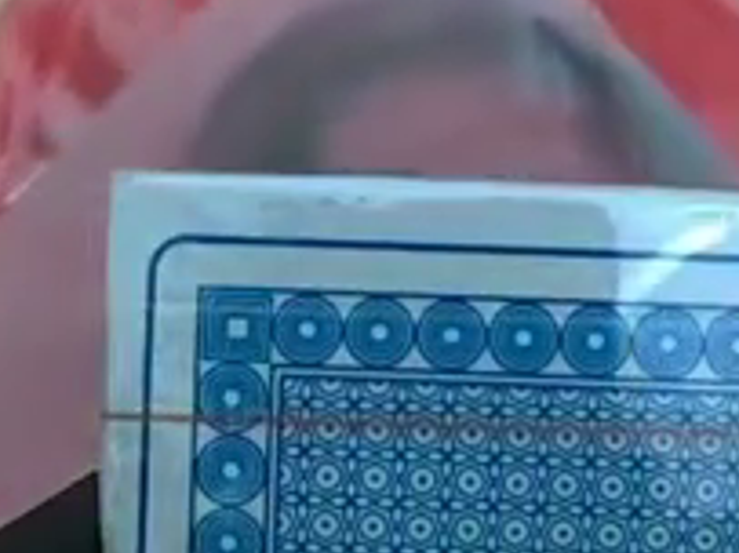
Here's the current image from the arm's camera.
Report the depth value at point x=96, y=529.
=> approximately 0.090 metres
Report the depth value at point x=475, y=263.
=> approximately 0.097 metres
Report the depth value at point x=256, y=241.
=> approximately 0.096 metres
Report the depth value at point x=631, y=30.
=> approximately 0.148 metres
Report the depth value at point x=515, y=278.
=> approximately 0.097 metres
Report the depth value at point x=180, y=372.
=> approximately 0.095 metres
